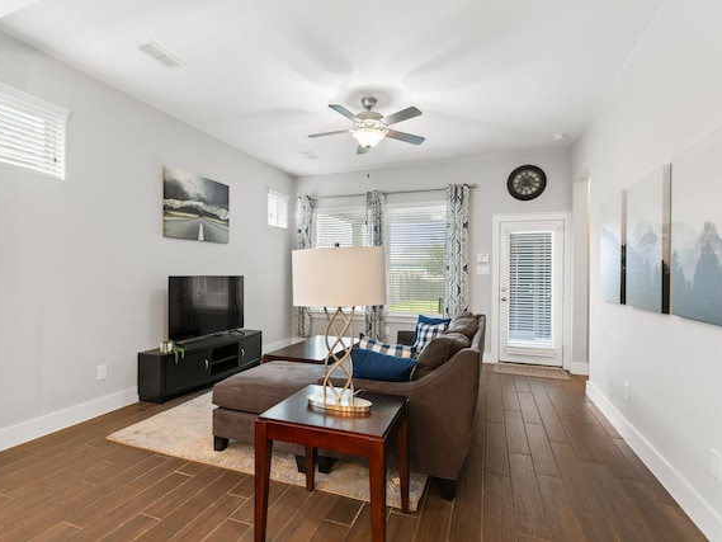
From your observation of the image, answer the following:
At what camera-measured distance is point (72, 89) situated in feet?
10.4

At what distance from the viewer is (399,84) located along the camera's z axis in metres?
3.49

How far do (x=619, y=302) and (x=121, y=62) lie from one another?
439cm

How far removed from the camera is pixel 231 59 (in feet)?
10.0

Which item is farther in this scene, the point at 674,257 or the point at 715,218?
the point at 674,257

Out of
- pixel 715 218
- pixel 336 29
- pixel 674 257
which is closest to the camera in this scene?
pixel 715 218

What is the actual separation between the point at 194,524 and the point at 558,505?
1912 mm

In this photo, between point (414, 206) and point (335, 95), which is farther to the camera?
point (414, 206)

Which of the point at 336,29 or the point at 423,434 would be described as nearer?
the point at 423,434

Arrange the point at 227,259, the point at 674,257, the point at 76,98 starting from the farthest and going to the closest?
the point at 227,259
the point at 76,98
the point at 674,257

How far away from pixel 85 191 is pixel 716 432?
14.6 ft

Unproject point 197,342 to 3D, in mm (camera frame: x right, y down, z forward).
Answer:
(-1739, 753, 4162)

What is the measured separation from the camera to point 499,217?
18.6ft

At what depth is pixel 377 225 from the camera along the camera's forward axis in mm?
6194

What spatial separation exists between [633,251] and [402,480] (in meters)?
2.28

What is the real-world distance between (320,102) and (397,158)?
2131 millimetres

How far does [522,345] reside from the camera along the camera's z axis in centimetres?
564

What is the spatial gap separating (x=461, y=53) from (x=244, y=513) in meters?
3.33

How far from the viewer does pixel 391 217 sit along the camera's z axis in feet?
20.6

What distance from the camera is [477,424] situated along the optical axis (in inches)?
133

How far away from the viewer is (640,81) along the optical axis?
9.56ft

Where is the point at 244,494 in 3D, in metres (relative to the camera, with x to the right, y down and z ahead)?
(-0.66, 1.26, 2.22)

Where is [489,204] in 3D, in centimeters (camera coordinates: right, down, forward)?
(182, -94, 574)
